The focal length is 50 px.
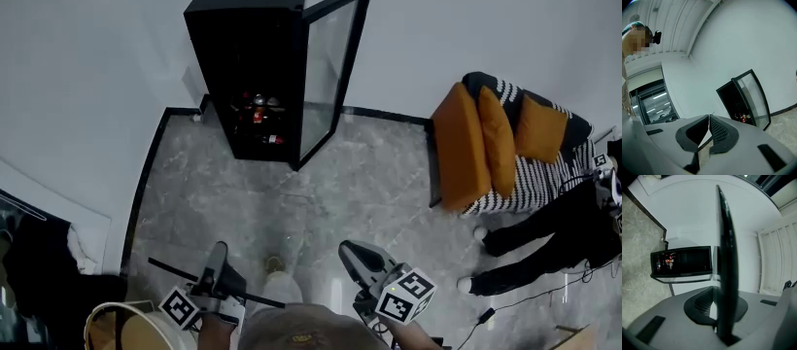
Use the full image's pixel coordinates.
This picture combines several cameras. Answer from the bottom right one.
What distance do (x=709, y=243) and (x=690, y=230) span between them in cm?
54.1

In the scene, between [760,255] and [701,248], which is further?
[760,255]

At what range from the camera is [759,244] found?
3.866 feet

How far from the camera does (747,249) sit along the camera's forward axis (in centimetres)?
118.6

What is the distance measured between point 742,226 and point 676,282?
2003mm

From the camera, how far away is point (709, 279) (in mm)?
973

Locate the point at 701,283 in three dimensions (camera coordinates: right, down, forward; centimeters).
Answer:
(-16.8, 44.1, 105.8)

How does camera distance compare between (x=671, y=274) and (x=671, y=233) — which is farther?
(x=671, y=233)

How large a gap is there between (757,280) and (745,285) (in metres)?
0.581

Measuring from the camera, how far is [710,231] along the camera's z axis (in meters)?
1.047

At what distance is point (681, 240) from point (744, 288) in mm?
2078

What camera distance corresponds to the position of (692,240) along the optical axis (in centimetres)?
103.8

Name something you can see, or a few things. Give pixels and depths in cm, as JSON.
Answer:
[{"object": "shelf", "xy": [694, 261], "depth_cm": 98.1}]

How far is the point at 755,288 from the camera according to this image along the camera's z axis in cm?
127.4

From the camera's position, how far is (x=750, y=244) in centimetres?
119.1

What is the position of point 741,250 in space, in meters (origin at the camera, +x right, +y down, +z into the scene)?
(0.823, -0.299, 1.172)

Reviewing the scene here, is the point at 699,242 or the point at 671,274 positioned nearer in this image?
the point at 671,274

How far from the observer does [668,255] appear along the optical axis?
78.4cm
